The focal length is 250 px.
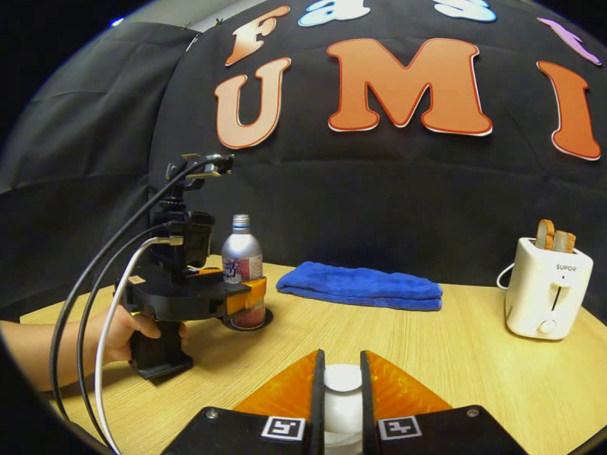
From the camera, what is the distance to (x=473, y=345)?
0.889 ft

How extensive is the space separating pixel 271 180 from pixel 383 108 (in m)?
0.386

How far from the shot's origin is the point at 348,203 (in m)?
0.614

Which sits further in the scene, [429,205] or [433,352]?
[429,205]

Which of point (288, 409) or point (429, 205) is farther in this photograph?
point (429, 205)

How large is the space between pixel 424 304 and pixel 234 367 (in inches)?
14.68

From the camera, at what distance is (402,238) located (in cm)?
56.4

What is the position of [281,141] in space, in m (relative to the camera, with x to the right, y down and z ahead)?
(-0.069, -0.279, 0.659)

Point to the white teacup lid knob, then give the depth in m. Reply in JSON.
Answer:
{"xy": [343, 380], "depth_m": 0.106}

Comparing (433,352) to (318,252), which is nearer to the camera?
(433,352)

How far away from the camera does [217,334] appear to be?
1.212ft

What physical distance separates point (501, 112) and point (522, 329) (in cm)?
50.4

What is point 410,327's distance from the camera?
1.199ft

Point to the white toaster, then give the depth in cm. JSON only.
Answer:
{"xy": [546, 291], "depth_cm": 21.5}

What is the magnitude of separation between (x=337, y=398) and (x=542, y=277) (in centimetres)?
36.2

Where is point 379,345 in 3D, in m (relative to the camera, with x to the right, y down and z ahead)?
(0.113, 0.205, 0.322)

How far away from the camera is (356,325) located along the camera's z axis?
39.5cm

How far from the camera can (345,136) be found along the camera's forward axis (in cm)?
56.7

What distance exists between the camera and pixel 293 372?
0.114 m
